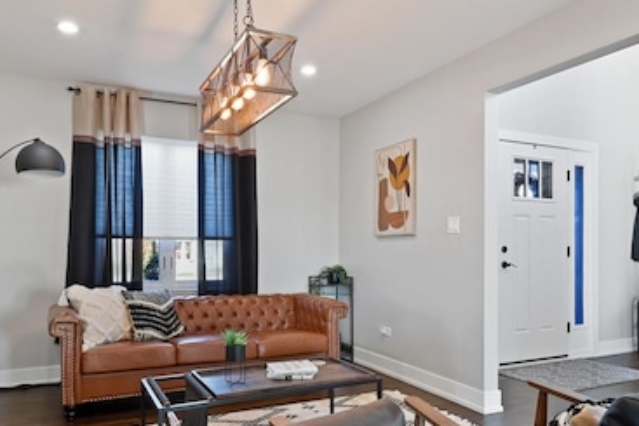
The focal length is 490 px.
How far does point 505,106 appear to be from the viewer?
16.1 ft

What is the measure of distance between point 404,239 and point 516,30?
191 cm

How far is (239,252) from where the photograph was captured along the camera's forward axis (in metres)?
4.83

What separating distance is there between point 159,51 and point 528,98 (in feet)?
11.5

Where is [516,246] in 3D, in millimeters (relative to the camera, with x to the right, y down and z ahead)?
(1949, 339, 4899)

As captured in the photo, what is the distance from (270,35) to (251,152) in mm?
2493

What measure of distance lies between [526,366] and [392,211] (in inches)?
80.1

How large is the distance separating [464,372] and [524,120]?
2.66 m

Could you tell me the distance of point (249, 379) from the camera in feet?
8.79

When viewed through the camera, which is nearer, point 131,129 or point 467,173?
point 467,173

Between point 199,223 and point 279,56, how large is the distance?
2494mm

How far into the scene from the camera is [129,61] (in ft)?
13.0

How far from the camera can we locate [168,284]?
185 inches

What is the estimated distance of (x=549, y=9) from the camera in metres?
3.14

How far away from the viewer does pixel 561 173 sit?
5.18 m

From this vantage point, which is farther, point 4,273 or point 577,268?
point 577,268

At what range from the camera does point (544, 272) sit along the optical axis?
5023mm

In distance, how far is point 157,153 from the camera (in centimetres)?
475

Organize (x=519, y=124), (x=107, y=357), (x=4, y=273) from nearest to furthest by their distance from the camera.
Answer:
(x=107, y=357), (x=4, y=273), (x=519, y=124)

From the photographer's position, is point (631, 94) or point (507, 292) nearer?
point (507, 292)

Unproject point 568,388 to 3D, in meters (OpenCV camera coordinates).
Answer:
(2.04, 1.45, 3.98)

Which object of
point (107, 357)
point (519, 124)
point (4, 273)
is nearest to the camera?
point (107, 357)

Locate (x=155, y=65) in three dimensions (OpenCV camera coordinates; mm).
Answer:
(-1319, -1181, 4024)
